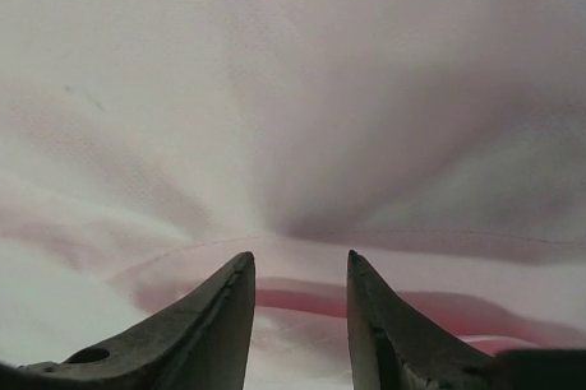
fingertip plane to the pink cloth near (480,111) ... 30mm.
required lateral move for the pink cloth ... Right.
